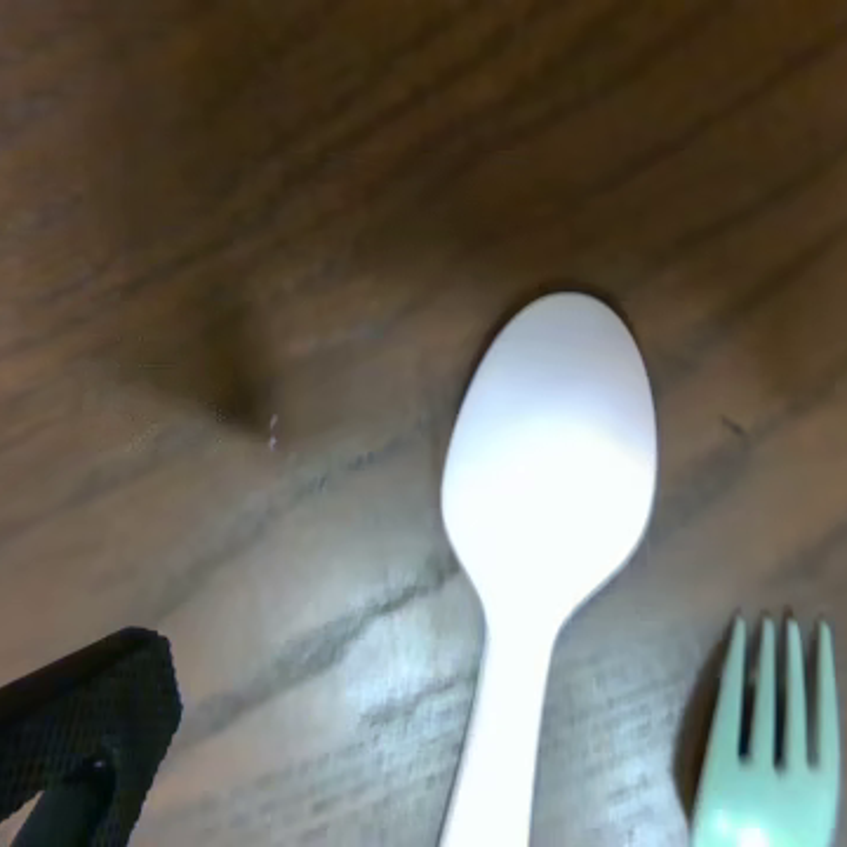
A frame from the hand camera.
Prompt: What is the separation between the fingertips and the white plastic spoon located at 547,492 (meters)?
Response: 0.03 m

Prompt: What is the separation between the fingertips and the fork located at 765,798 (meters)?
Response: 0.07 m

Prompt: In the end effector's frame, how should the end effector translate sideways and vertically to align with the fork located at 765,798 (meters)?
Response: right by 0.04 m, down by 0.04 m

